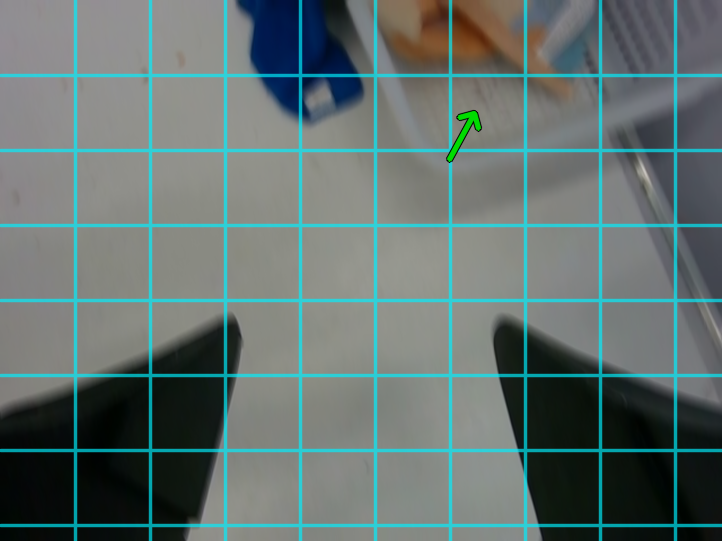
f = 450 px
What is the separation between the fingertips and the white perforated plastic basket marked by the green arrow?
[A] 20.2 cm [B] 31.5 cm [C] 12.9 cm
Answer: [B] 31.5 cm
